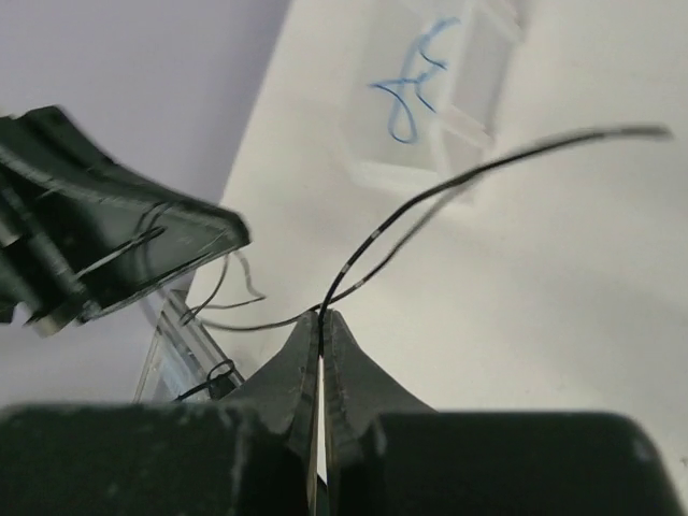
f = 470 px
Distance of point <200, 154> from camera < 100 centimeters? Yes
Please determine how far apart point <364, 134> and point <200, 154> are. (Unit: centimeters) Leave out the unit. 34.0
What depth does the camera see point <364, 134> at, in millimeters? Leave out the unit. 441
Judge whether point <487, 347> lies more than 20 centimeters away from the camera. Yes
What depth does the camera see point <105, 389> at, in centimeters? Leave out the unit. 78.9
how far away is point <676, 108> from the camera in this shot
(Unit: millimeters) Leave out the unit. 310
